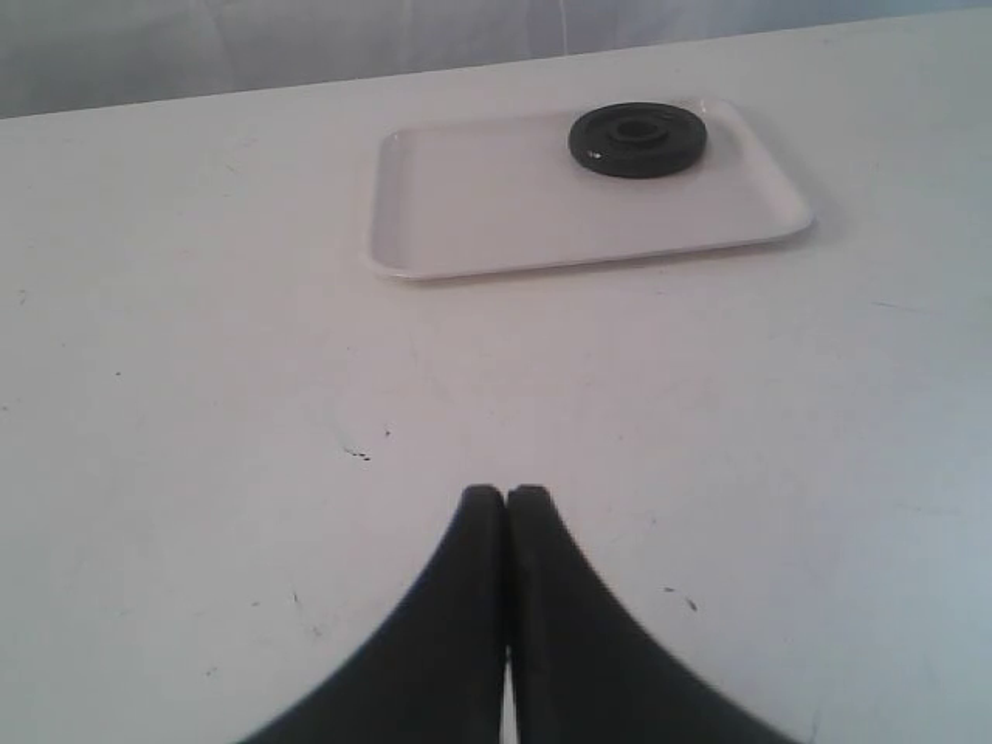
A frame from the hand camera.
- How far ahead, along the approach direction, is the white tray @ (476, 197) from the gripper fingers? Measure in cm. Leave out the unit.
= 39.1
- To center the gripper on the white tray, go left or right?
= left
